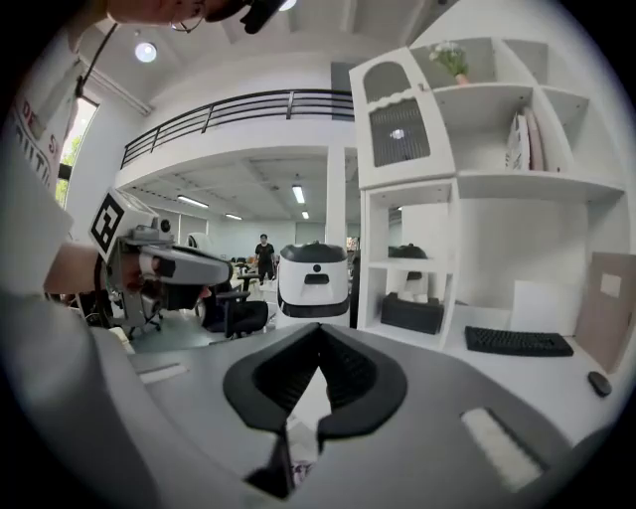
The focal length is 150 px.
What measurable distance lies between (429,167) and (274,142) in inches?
80.68

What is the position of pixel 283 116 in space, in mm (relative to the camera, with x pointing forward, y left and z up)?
(1837, 569, 2087)

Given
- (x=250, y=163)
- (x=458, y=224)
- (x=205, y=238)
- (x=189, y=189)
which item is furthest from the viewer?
(x=189, y=189)

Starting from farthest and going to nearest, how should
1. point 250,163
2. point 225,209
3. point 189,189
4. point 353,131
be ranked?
point 225,209, point 189,189, point 250,163, point 353,131

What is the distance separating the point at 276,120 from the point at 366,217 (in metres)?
2.211

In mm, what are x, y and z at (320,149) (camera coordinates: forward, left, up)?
(1809, -2, 1375)

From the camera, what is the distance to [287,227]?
4636 millimetres

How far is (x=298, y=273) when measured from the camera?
0.997m

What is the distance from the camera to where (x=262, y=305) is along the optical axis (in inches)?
56.30

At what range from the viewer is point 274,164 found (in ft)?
8.415

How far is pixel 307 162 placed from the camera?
252.1cm

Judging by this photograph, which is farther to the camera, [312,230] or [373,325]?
[312,230]

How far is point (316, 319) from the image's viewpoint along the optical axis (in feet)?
3.265

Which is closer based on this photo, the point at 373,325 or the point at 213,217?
the point at 373,325

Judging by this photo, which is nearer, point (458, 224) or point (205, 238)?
point (458, 224)

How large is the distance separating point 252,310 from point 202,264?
1.383m

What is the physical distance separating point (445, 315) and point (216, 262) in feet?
1.842

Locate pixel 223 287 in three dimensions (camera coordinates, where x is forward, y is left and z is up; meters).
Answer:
(1.070, 0.784, -0.297)

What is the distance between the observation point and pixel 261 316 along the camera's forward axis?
48.51 inches

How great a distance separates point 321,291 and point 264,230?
408.8cm

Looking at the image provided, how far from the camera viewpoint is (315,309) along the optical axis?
1001mm

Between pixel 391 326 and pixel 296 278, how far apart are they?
66.3 cm

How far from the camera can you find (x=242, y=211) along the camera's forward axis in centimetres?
422.5
